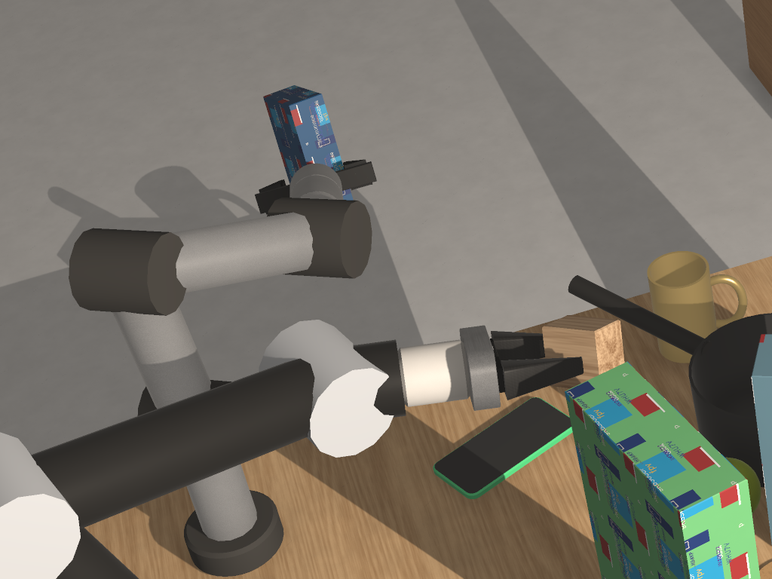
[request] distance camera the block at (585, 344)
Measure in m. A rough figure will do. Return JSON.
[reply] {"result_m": 1.8}
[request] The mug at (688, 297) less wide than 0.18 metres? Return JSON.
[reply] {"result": true}
